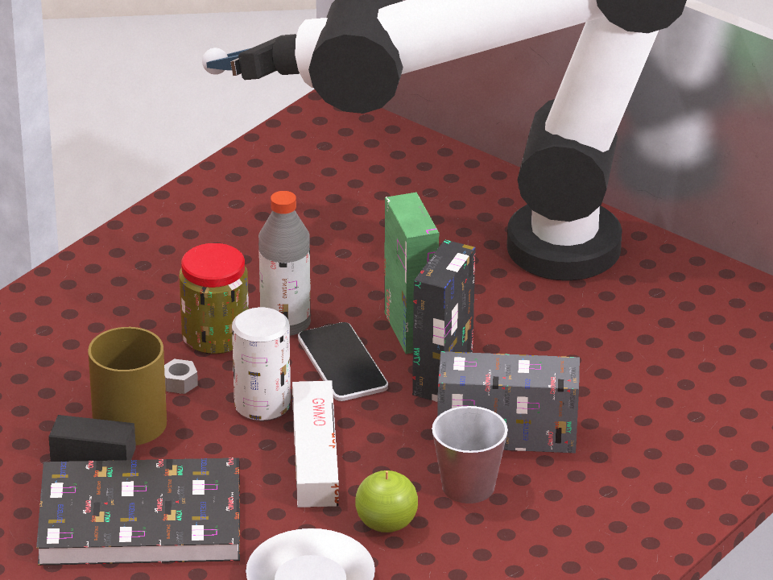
Input: How far apart are the jar at (212, 296) and the spot at pixel (485, 478) in real space, point to point in m? Number only.
Output: 0.42
Input: How far is it from the phone at (343, 361) over to the bottle at (285, 263) in m? Number only.
Output: 0.14
Input: distance from camera to the spot at pixel (277, 460) in m? Number only.
Output: 3.54
